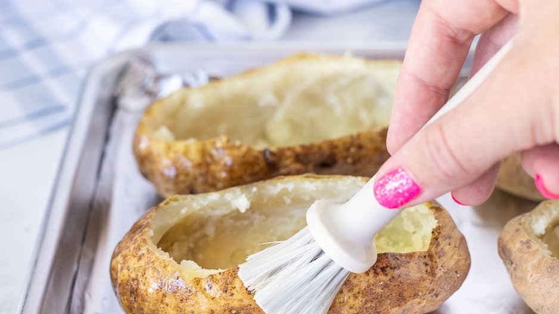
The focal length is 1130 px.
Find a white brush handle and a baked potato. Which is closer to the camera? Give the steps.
White brush handle: pixel (365, 203), depth ≈ 36.8 cm
Baked potato: pixel (236, 226), depth ≈ 44.1 cm
Comparison: 36.8 < 44.1
Closer: white brush handle
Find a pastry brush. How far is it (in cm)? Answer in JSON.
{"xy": [329, 246], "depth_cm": 37.7}
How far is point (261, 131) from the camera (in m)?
0.521
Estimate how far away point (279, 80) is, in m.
0.520
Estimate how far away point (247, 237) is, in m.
0.441
